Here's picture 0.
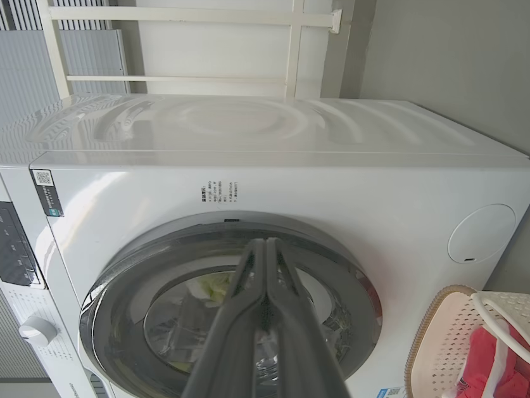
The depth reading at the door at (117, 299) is 41 cm.
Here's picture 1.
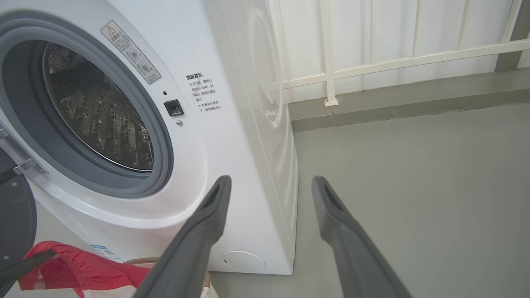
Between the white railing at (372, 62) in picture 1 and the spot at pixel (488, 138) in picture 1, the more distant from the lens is the white railing at (372, 62) in picture 1.
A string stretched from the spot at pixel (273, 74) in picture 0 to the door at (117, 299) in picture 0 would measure 93 cm.
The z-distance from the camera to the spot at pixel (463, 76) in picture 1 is 98 cm.
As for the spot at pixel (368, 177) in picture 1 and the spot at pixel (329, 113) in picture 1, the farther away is the spot at pixel (329, 113) in picture 1.
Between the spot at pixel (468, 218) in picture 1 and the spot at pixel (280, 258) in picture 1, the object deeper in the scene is the spot at pixel (468, 218) in picture 1.
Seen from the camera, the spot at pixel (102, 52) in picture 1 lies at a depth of 24 cm.
